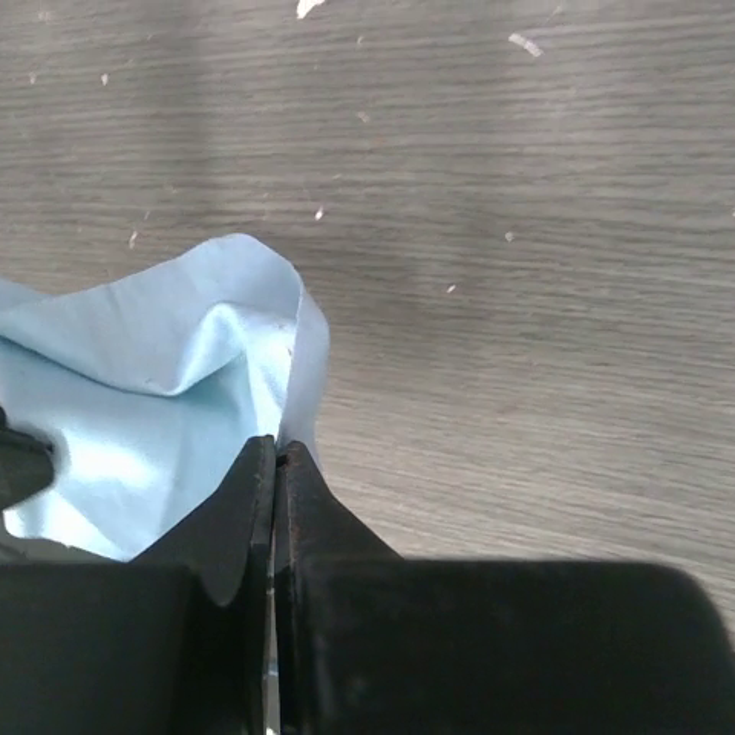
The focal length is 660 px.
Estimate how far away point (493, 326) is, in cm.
20.5
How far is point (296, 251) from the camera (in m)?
0.226
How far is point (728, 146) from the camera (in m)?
0.164
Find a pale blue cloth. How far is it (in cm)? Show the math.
Pixel: (147, 368)
Edge pixels: (6, 413), (323, 384)
Span in pixels = sqrt((323 - 6)^2 + (413 - 384)^2) = 318 px
Physical span ≈ 7.9 cm
Distance = focal length * physical span / span in pixels = 660 * 7.9 / 318 = 16.4 cm
